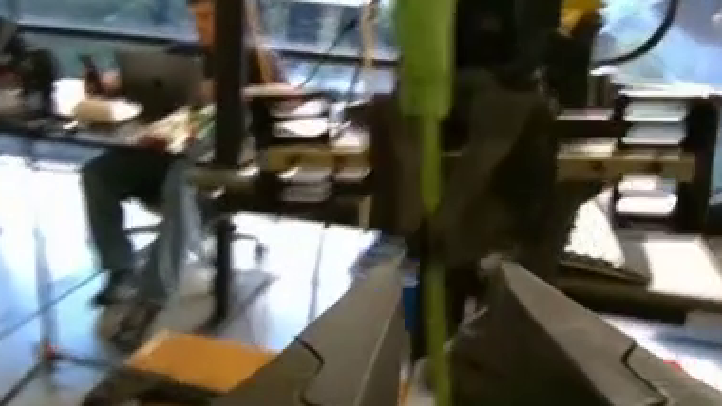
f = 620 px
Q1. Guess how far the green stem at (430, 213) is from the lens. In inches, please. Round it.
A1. 8 in

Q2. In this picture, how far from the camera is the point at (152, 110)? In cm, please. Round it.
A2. 225 cm

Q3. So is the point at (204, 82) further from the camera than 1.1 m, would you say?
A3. yes

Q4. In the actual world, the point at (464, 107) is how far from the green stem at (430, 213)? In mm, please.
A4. 44 mm

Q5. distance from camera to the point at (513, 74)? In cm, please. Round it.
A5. 22 cm

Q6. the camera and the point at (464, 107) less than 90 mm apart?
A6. no

